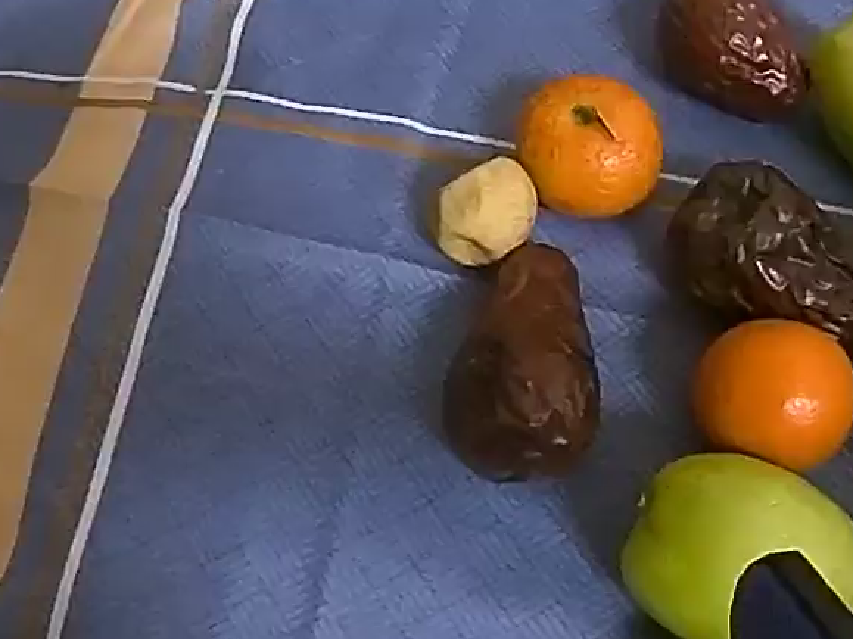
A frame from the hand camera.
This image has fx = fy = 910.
Teleop here, how wide is the long wrinkled brown fruit at (517, 408) so I can set the jaws (mm)?
31 mm.

Find the depth of the green fruit at (713, 514). I need it in mm.
153 mm.

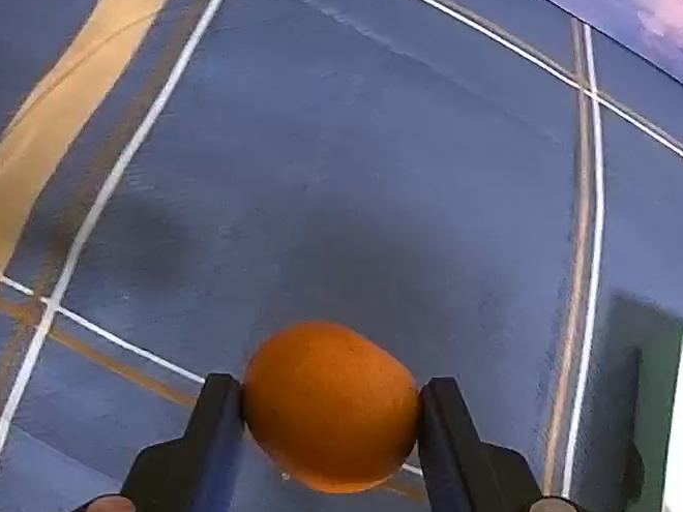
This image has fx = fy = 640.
Teleop here, how wide is the small orange at (332, 403) so I can set the jaws (mm)?
33 mm.

Find the depth of the small orange at (332, 403). I need it in mm.
105 mm.

